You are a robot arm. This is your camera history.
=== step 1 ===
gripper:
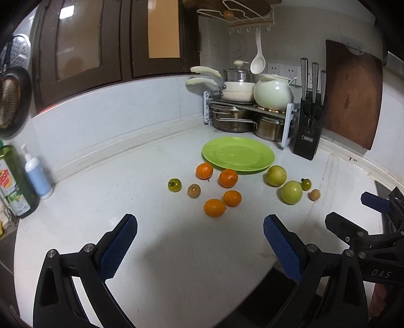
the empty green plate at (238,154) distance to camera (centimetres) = 46.6
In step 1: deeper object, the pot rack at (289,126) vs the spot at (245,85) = spot at (245,85)
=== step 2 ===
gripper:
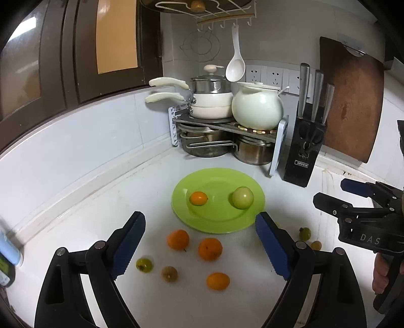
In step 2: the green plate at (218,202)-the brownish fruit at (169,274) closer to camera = brownish fruit
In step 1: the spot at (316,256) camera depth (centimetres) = 5.4
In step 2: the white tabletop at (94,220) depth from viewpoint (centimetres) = 31.2
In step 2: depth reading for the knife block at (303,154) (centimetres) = 35.3
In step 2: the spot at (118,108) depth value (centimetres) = 40.1
